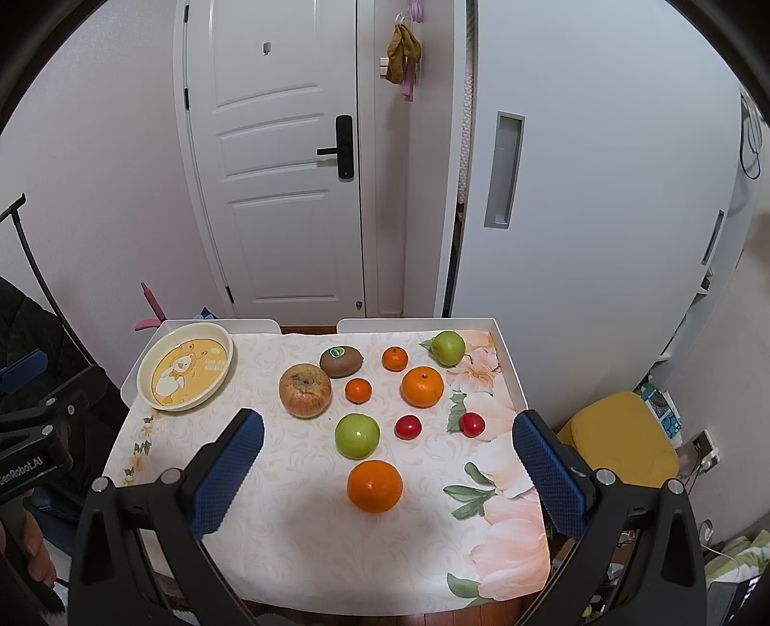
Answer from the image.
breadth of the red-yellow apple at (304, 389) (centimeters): 7.0
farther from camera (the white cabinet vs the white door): white door
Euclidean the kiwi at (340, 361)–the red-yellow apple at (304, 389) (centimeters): 8.3
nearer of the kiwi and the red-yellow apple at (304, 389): red-yellow apple
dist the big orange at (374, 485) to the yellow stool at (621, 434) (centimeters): 82.8
